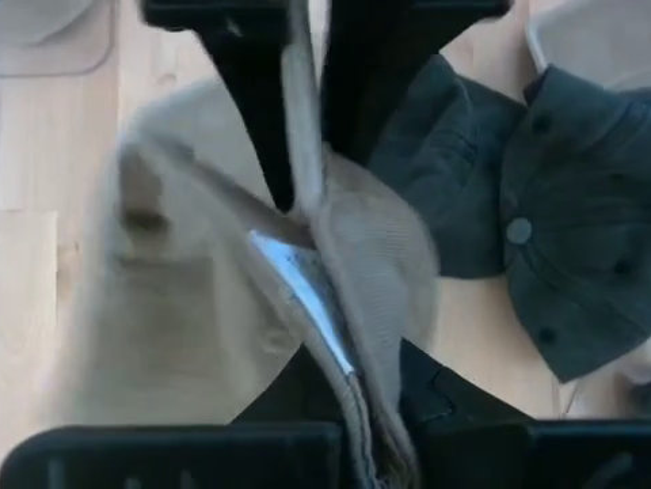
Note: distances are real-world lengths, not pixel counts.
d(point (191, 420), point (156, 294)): 9.8 centimetres
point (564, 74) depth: 25.9 centimetres
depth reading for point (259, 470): 3.6 centimetres
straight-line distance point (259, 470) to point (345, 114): 11.5 centimetres
